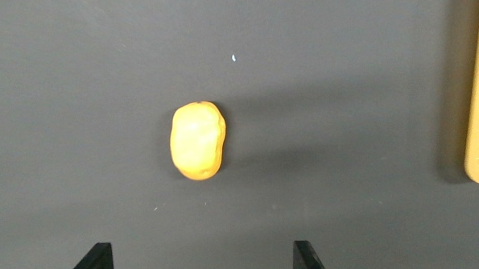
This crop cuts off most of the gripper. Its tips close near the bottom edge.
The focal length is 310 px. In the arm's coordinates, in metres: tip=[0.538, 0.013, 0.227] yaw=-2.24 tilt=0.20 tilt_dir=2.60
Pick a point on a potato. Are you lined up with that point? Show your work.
Potato: pixel (199, 142)
Spot straight below the gripper: (209, 151)
Gap right in the image ≈ -0.010 m
Gap up in the image ≈ 0.011 m
Image right, in the arm's axes = (cos(yaw), sin(yaw)) = (cos(-2.24), sin(-2.24)) = (-0.620, -0.784)
Image up, in the arm's axes = (-sin(yaw), cos(yaw)) = (0.784, -0.620)
Move = gap right × image right + gap up × image up = -0.010 × (-0.620, -0.784) + 0.011 × (0.784, -0.620) = (0.015, 0.001) m
New position = tip + move = (0.538, 0.013) + (0.015, 0.001) = (0.553, 0.014) m
Distance to move = √(0.015² + 0.001²) = 0.015 m
Lined up (within 0.02 m)? 0.015 < 0.02, so yes
